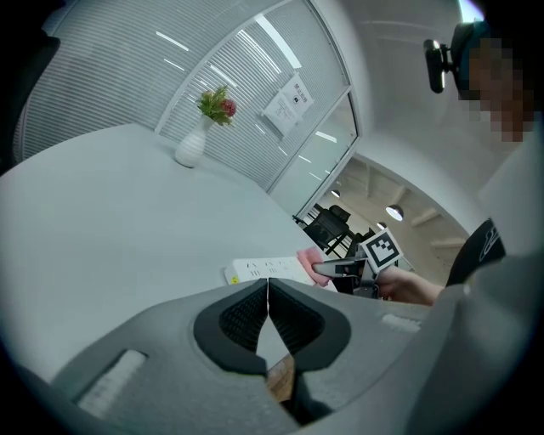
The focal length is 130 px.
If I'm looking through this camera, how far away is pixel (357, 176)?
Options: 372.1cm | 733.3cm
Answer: 372.1cm
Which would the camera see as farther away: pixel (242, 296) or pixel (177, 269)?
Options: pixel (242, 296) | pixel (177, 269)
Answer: pixel (177, 269)
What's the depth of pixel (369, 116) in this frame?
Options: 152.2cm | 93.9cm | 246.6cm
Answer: 152.2cm
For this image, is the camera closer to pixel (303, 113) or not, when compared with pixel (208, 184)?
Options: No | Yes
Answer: No
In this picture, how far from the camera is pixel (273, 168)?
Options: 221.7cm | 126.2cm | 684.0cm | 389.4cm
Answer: 126.2cm
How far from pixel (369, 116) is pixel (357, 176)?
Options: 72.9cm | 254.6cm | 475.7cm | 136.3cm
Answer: 254.6cm
